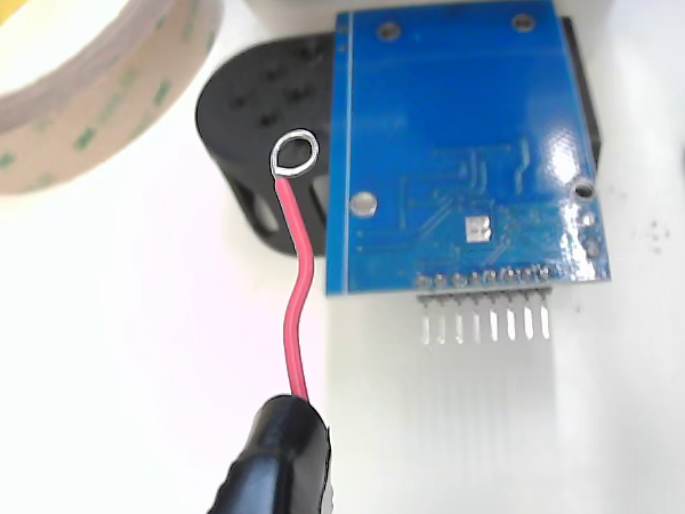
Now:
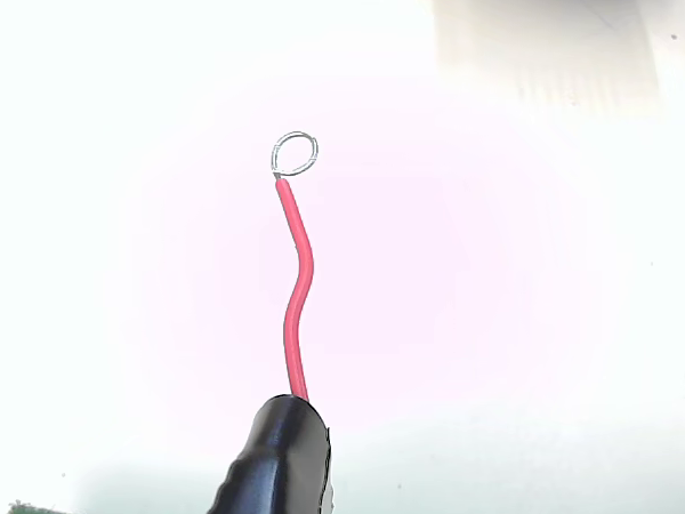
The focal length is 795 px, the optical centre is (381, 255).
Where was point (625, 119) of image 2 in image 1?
[510, 426]
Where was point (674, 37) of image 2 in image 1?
[577, 310]
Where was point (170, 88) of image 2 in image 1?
[95, 409]
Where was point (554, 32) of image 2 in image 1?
[444, 328]
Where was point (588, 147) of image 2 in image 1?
[469, 464]
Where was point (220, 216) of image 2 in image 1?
out of view
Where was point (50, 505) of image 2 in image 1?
out of view
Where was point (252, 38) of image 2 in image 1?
[159, 355]
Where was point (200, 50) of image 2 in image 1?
[116, 368]
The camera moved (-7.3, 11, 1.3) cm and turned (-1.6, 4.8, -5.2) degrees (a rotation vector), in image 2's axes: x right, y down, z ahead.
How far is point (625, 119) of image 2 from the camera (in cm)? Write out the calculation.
Same point in image 1: (510, 426)
Lens distortion: too large to triangulate
Depth ~ 27.8 cm
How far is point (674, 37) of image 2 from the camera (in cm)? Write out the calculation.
Same point in image 1: (577, 310)
Lens distortion: too large to triangulate
Depth ~ 29.7 cm
